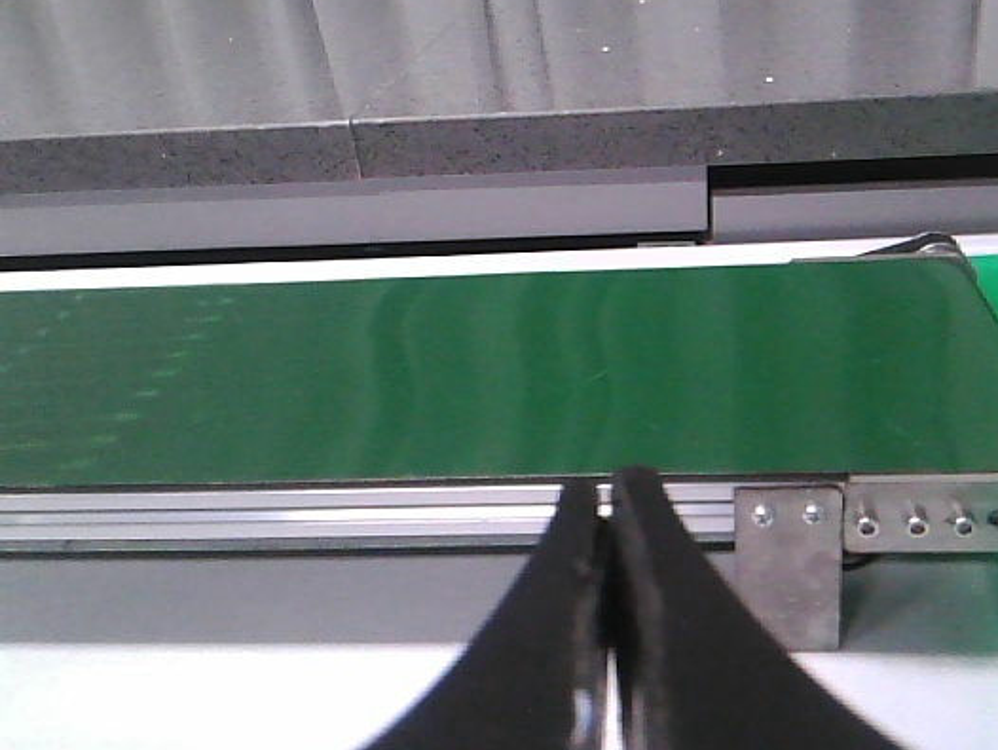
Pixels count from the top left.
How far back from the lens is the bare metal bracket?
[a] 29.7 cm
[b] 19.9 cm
[a]
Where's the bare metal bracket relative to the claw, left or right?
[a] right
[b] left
[a]
